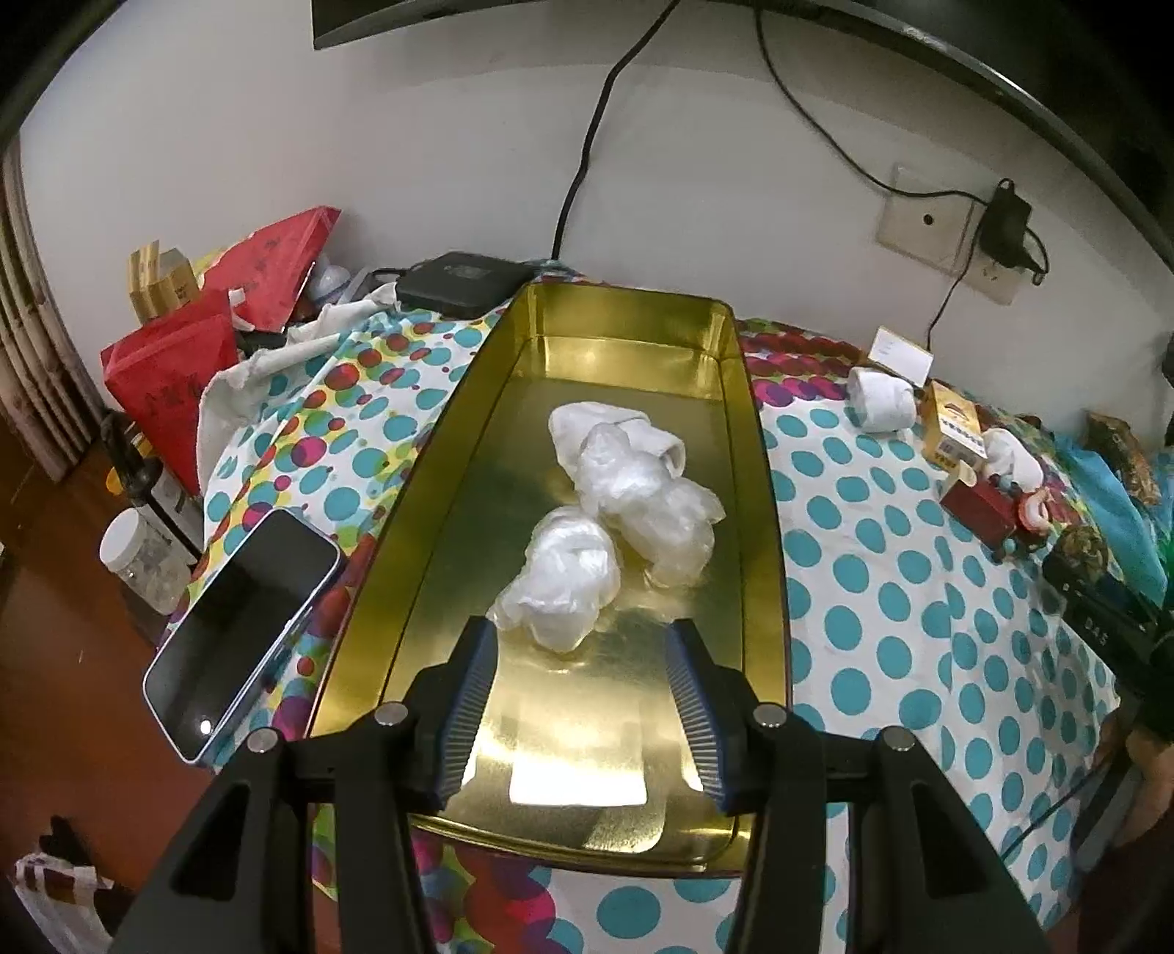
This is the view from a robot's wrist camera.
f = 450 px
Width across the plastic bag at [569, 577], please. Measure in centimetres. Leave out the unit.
4
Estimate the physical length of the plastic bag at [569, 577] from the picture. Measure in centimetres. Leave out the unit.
6
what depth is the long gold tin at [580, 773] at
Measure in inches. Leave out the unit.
6
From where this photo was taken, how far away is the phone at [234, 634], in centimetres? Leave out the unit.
18
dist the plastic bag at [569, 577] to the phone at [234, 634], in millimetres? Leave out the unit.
183
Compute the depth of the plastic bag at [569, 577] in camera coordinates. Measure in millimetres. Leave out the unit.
180
